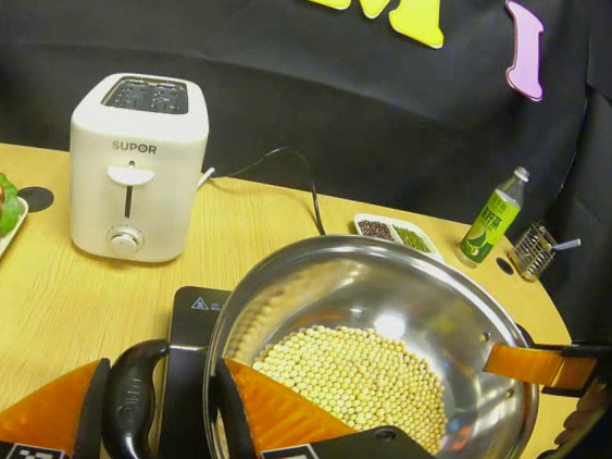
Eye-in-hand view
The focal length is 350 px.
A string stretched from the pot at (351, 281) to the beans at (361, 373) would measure 7.6 cm.
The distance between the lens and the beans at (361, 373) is 22.3 cm.
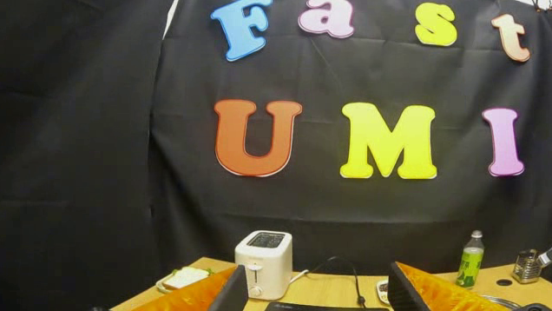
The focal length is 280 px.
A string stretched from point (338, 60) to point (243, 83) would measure 36.0 cm.
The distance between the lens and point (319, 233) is 87.8 cm.
